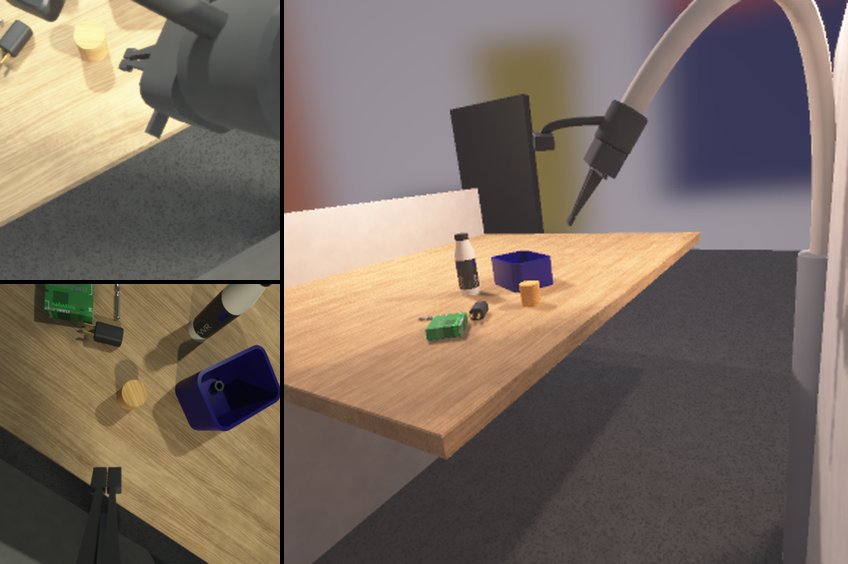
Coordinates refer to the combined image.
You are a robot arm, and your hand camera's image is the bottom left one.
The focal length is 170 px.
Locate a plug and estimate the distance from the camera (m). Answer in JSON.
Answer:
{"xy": [106, 334], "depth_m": 0.264}

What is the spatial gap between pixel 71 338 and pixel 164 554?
57.09 inches

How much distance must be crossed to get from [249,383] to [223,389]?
1.79 inches

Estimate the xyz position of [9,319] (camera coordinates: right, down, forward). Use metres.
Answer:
(-0.195, -0.156, 0.242)

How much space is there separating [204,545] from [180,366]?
1.100ft

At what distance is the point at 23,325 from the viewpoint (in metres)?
0.247

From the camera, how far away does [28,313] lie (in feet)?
0.821

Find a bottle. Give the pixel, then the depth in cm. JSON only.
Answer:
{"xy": [224, 309], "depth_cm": 26.0}

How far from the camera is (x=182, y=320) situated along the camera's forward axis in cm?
33.1

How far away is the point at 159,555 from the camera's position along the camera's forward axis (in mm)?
1222

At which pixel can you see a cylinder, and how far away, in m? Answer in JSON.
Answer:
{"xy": [132, 395], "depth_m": 0.253}

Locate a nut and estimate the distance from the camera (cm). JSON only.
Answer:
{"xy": [219, 385], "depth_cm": 34.4}

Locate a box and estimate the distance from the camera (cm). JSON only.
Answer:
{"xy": [69, 302], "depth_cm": 25.0}

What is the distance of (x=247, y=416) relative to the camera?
28.8cm

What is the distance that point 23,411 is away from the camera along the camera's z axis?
0.245 m

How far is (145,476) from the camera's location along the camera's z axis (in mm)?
301

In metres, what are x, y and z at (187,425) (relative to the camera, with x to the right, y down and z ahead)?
(0.087, 0.002, 0.329)

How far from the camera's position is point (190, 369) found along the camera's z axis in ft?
1.096

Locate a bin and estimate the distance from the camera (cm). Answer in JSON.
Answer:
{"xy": [237, 395], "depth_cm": 36.1}

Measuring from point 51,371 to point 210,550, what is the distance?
1.395 ft
